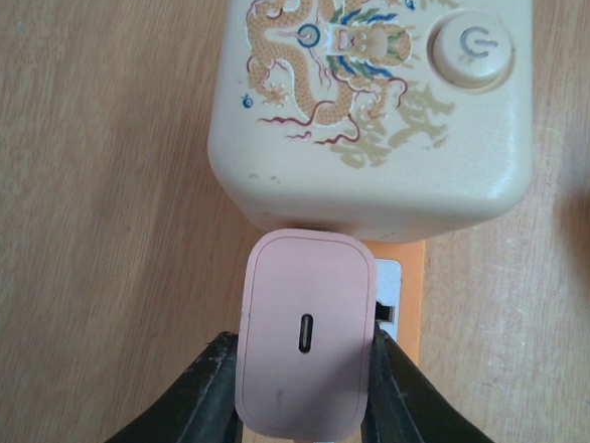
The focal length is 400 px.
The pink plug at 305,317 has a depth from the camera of 0.080 metres.
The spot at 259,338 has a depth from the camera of 0.080 metres.
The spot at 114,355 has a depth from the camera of 0.153 metres.
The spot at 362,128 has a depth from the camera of 0.065 metres.
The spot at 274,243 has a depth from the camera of 0.080 metres.
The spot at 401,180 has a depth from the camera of 0.064 metres.
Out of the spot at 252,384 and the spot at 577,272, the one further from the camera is the spot at 577,272.
